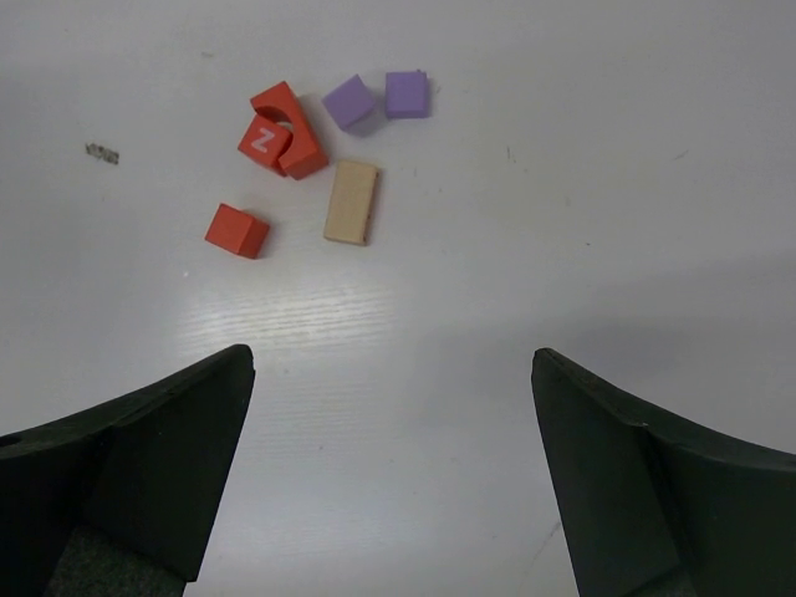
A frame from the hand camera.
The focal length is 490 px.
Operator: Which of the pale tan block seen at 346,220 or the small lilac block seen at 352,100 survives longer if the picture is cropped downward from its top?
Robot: The pale tan block
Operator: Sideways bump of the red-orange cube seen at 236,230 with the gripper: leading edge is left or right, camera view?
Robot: Left
